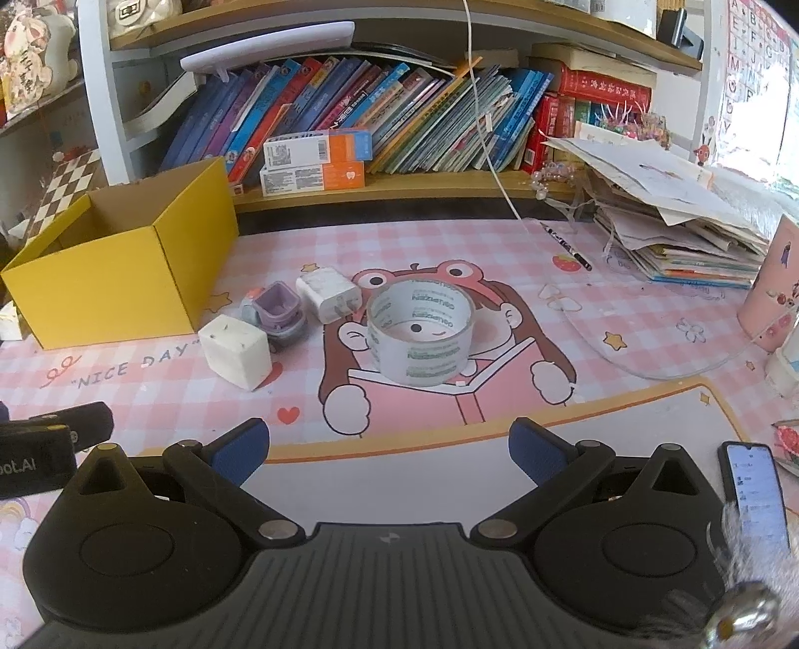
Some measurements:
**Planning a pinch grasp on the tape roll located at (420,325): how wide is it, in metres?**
0.076 m

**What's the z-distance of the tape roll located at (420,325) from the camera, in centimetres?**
33.3 cm

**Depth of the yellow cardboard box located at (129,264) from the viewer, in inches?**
10.5 in

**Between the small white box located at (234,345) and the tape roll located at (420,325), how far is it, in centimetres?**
16.2 cm

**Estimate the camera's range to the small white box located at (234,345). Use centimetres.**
25.5 cm

